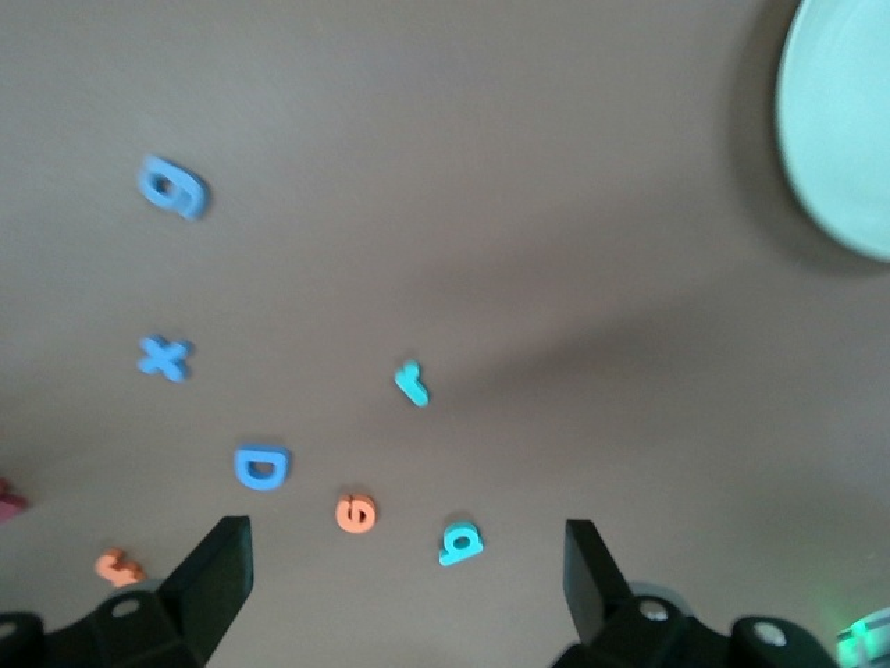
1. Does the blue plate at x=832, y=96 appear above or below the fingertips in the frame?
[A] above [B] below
A
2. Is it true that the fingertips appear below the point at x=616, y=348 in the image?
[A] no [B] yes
B
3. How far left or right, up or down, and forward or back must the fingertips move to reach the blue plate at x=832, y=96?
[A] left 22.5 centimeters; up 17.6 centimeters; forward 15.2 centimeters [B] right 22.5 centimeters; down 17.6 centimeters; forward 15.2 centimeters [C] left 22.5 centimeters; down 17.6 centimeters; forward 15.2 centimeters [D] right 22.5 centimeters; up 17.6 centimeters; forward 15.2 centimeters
D
